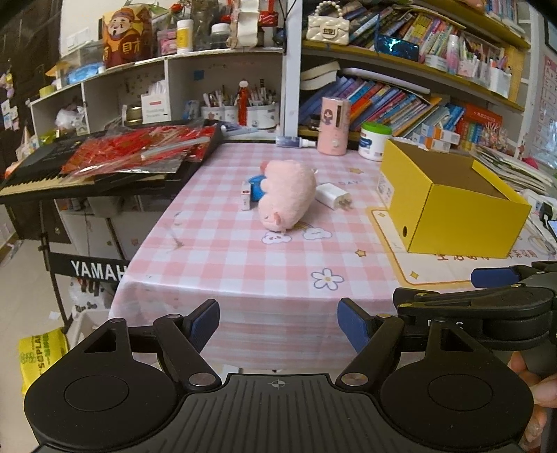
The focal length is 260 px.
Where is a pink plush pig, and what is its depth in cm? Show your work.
Position in the image: (289, 186)
Edges: (285, 231), (289, 160)
Span in the image = sqrt((289 - 285)^2 + (231 - 160)^2) = 71 px
Actual span: about 10.5 cm
Depth = focal length * actual span / span in the image = 260 * 10.5 / 71 = 38.5 cm
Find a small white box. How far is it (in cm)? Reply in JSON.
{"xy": [155, 109], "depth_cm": 79.4}
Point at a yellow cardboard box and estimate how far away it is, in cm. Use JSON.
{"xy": [447, 205], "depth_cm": 31.7}
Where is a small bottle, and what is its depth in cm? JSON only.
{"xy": [283, 142], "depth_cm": 74.5}
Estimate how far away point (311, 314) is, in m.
0.317
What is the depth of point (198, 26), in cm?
64.0
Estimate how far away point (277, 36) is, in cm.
63.5
